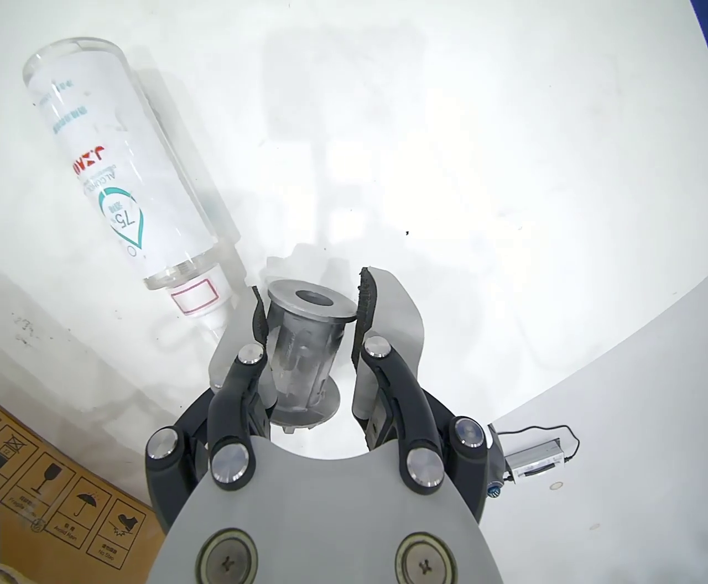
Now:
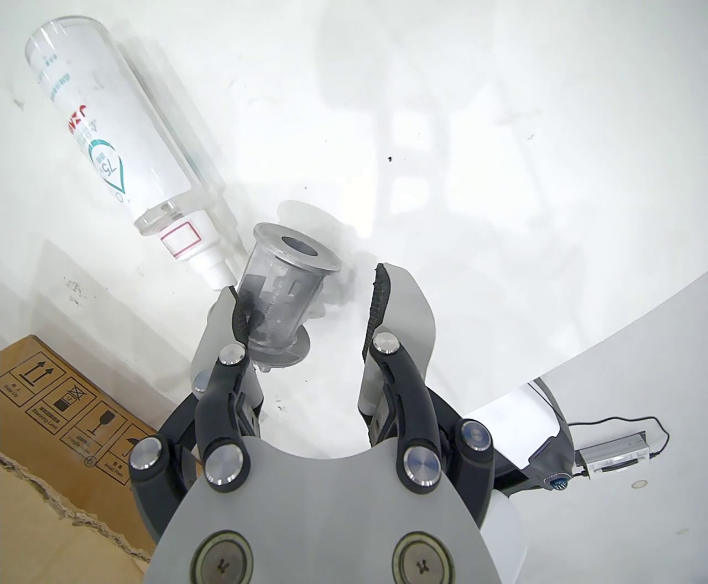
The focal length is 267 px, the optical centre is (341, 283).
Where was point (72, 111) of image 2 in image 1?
[84, 151]
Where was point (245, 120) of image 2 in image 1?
[274, 178]
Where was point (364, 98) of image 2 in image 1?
[395, 177]
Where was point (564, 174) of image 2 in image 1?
[546, 256]
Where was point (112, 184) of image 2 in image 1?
[124, 237]
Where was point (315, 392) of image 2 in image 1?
[305, 438]
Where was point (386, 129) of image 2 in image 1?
[411, 206]
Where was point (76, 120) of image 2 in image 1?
[88, 162]
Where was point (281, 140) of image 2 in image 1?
[309, 201]
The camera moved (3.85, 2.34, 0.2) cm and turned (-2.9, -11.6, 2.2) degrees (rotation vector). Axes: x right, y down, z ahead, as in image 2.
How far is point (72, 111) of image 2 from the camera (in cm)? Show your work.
In image 1: (84, 151)
Lens distortion: too large to triangulate
Depth by eye ≈ 10.2 cm
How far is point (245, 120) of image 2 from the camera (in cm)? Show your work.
In image 1: (274, 178)
Lens distortion: small
Corrected for the turn = (274, 178) rotated by (2.9, 11.6, -2.2) degrees = (324, 167)
Shift in x = 324 - 245 = 79 px
Pixels from centre = 324 - 341 = -17 px
Depth = (focal length · move right - pixels from centre · move ahead) / shift = (267 · 3.85 - (-17) · 0.2) / 79 = (1027.95 - (-3.4)) / 79 = 1031.35 / 79 = 13.1 cm
